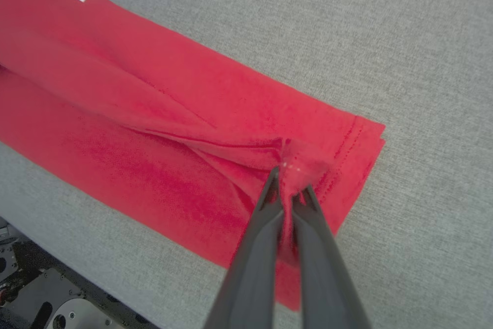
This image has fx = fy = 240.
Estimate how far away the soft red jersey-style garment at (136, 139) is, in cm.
17.5
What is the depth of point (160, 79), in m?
0.170
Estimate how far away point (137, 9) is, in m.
0.190
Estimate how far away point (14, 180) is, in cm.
19.5
